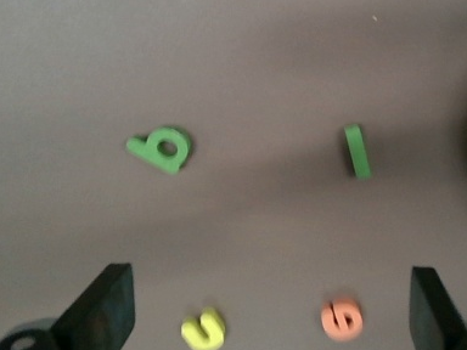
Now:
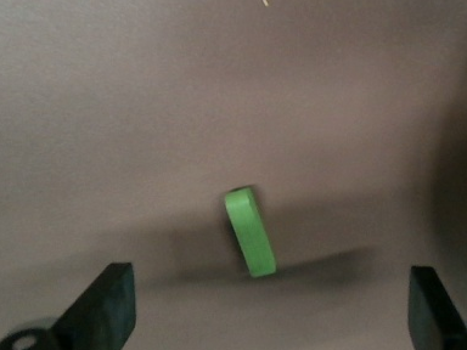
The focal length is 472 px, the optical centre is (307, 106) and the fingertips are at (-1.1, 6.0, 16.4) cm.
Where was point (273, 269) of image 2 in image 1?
[370, 175]
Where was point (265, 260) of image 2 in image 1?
[366, 169]
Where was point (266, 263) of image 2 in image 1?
[367, 170]
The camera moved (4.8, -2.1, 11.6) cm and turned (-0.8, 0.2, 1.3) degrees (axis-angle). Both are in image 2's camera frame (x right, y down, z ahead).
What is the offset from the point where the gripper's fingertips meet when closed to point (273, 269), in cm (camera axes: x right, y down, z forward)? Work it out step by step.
In image 1: (370, 175)
Lens distortion: small
Without the rotation = (370, 175) rotated by (0.8, -0.2, -1.3) degrees = (370, 167)
Parallax in y = 167 - 269 = -102 px
Pixels from centre = 167 - 106 = 61 px
Depth = (focal length × move down - pixels from centre × move ahead) / parallax = (472 × (-2.1) - 61 × 11.6) / (-102) = (-991.2 - 707.6) / (-102) = -1698.8 / (-102) = 16.7 cm
Right of the camera = (x - centre x) × depth / focal length = (273 - 307) × 16.7 / 472 = -1.2 cm
Down from the camera = (y - centre y) × depth / focal length = (269 - 106) × 16.7 / 472 = 5.8 cm
Offset = (right, down, depth) - fingertips = (-1.2, 5.8, 16.7) - (-1.1, 6.0, 16.4) = (-0.1, -0.2, 0.3) cm
If I closed now, would that point be between the fingertips? yes
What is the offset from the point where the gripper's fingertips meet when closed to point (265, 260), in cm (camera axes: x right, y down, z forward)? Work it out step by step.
In image 1: (366, 169)
Lens distortion: small
Without the rotation = (366, 169) rotated by (0.8, -0.2, -1.3) degrees = (366, 161)
Parallax in x = 366 - 265 = 101 px
Pixels from centre = 366 - 307 = 59 px
Depth = (focal length × move right - pixels from centre × move ahead) / parallax = (472 × 4.8 - 59 × 11.6) / 101 = (2265.6 - 684.4) / 101 = 1581.2 / 101 = 15.7 cm
Right of the camera = (x - centre x) × depth / focal length = (265 - 307) × 15.7 / 472 = -1.4 cm
Down from the camera = (y - centre y) × depth / focal length = (260 - 106) × 15.7 / 472 = 5.1 cm
Offset = (right, down, depth) - fingertips = (-1.4, 5.1, 15.7) - (-1.1, 6.0, 16.4) = (-0.3, -0.9, -0.7) cm
If I closed now, would that point be between the fingertips? yes
